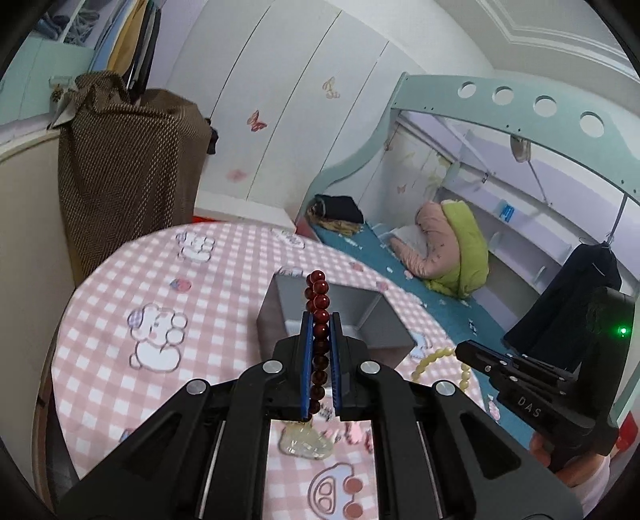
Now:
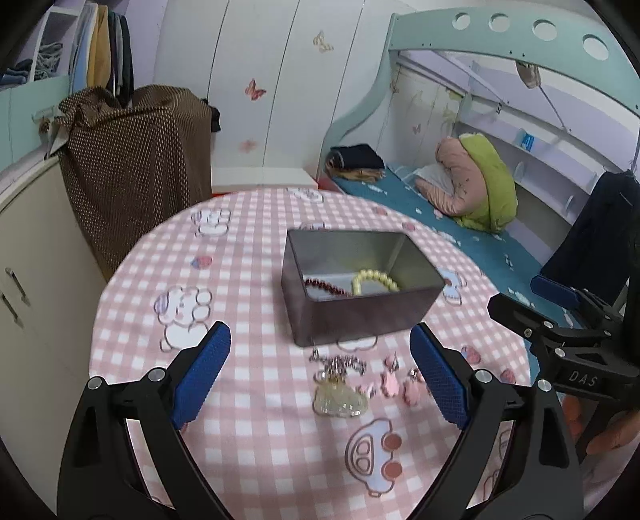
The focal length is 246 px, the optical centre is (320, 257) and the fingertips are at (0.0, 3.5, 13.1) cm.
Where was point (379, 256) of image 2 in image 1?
[352, 311]
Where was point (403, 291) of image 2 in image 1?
[370, 347]
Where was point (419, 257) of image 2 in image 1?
[392, 317]
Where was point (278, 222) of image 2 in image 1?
[259, 260]
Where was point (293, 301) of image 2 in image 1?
[267, 342]
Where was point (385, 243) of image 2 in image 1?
[360, 300]
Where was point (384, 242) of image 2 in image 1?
[359, 299]
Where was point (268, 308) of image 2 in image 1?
[241, 344]
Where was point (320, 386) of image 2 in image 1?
[287, 427]
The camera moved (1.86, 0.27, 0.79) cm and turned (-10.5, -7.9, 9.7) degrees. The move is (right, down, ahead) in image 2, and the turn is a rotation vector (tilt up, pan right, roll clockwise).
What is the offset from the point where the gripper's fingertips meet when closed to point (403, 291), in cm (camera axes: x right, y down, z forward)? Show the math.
In image 1: (370, 347)
Lens distortion: too large to triangulate
Estimated depth ≈ 19.8 cm
Right of the camera ≈ 7.0 cm
Down from the camera ≈ 2.9 cm
From the fingertips = (right, down, depth) − fingertips = (7.0, 2.9, 19.8) − (0.0, 3.5, 13.1) = (7.0, -0.6, 6.7) cm
Would closing now pinch that exact spot? no
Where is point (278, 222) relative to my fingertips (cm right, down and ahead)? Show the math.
In image 1: (259, 260)
Lens distortion: small
Without the rotation = (259, 260) rotated by (10.5, 7.9, -9.7) degrees = (291, 222)
Parallax in x = 291 − 278 = 13 px
Pixels from centre = 291 − 320 = -29 px
Depth = (focal length × move right − pixels from centre × move ahead) / parallax = (246 × 1.86 − (-29) × 0.79) / 13 = (457.56 − (-22.91)) / 13 = 480.47 / 13 = 37.0 cm
Right of the camera = (x − centre x) × depth / focal length = (278 − 320) × 37.0 / 246 = -6.3 cm
Down from the camera = (y − centre y) × depth / focal length = (222 − 257) × 37.0 / 246 = -5.3 cm
From the fingertips = (right, down, depth) − fingertips = (-6.3, -5.3, 37.0) − (0.0, 3.5, 13.1) = (-6.3, -8.8, 23.9) cm
Would closing now pinch that exact spot? no
